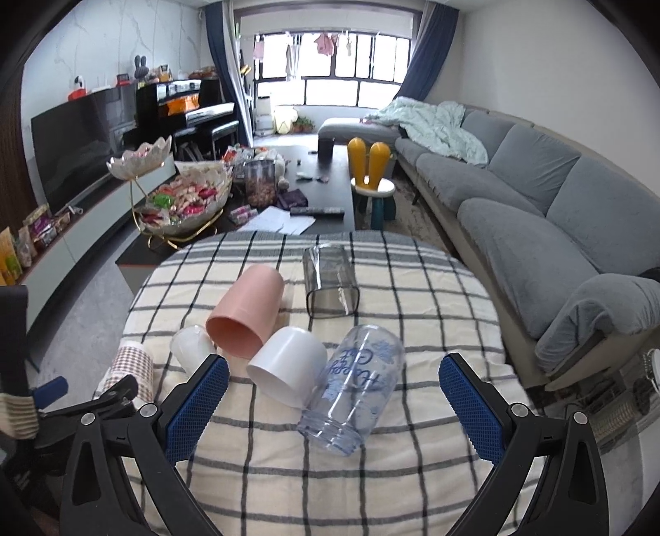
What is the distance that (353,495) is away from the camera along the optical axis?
175 millimetres

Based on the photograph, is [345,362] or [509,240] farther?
[509,240]

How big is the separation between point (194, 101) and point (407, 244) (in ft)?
7.990

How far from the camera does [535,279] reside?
56.0cm

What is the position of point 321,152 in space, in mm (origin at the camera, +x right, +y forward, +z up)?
(-70, 1237, 704)

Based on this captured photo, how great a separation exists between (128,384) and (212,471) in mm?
122

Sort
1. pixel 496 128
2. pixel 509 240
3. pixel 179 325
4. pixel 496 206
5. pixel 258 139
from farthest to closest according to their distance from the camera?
1. pixel 258 139
2. pixel 496 128
3. pixel 496 206
4. pixel 509 240
5. pixel 179 325

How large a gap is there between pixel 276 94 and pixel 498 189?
162.46 inches

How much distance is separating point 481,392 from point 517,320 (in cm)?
76.0

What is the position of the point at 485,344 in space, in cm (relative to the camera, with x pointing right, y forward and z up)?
(21.3, 30.6, -8.6)

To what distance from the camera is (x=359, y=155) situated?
3.799ft

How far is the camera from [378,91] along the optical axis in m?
3.460

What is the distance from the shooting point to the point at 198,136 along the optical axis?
1.911m

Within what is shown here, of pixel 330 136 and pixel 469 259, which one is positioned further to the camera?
pixel 330 136

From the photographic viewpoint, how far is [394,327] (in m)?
0.326

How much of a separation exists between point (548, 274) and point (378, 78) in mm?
4449

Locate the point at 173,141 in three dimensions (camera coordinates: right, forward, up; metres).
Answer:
(-1.417, 1.653, 1.261)

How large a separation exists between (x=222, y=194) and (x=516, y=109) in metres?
2.388

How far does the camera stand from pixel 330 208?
2.423ft

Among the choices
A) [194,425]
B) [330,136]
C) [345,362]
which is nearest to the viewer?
[194,425]

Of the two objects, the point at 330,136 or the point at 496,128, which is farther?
the point at 330,136

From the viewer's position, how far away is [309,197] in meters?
0.808

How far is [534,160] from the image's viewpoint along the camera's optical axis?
1.054 meters
